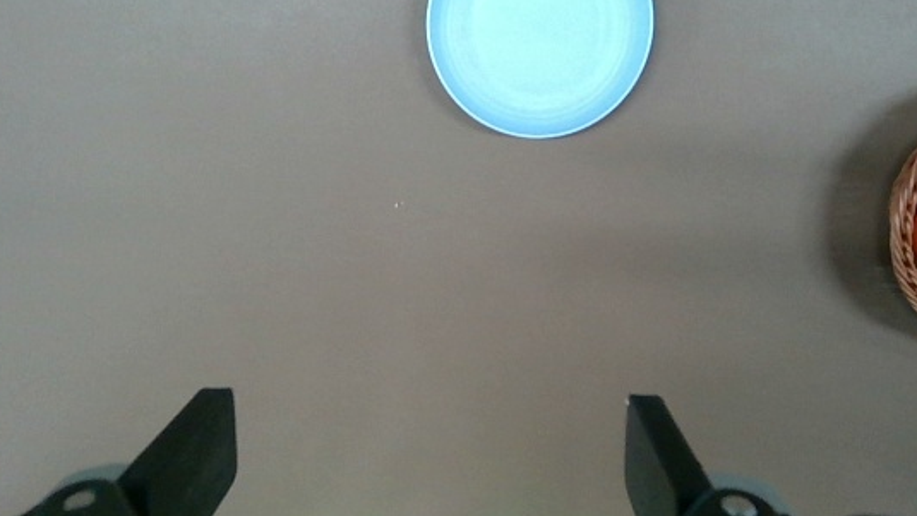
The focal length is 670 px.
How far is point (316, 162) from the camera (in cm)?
64.0
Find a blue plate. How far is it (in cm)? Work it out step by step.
Pixel: (542, 7)
Opposite edges: (427, 23), (652, 23)
Size in the image = 652 - 427 = 225 px
True size ≈ 19.8 cm
Distance from the camera = focal length * true size / size in the image = 670 * 19.8 / 225 = 59.0 cm
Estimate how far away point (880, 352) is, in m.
0.658
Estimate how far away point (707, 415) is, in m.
0.677
